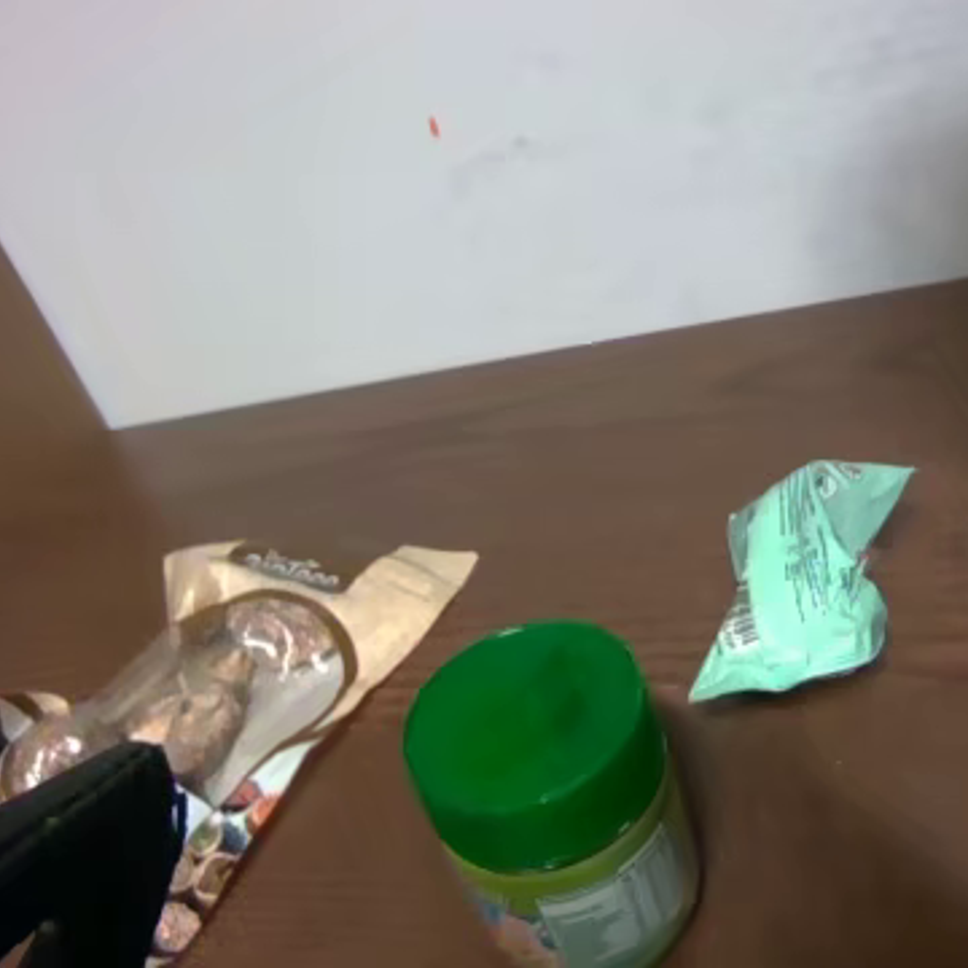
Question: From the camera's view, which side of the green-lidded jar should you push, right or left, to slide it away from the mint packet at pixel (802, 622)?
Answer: right

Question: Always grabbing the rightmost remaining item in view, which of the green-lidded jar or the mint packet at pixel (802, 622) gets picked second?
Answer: the green-lidded jar

